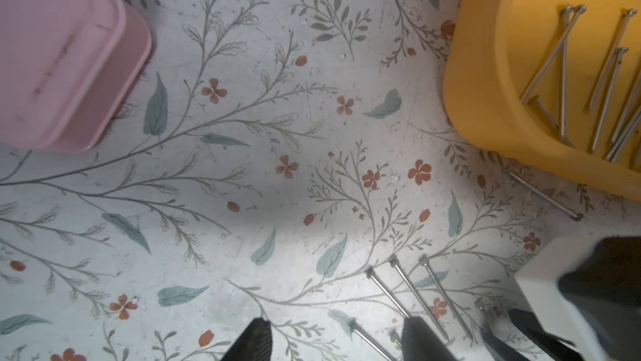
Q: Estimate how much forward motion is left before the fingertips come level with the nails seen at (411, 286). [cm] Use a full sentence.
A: Measured along the approach axis, the fingertips are short of the nails seen at (411, 286) by 6.2 cm.
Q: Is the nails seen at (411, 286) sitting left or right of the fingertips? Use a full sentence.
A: To line up with the nails seen at (411, 286), the gripper must shift right.
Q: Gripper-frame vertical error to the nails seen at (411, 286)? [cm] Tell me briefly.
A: It's 4.4 cm down in the gripper's frame.
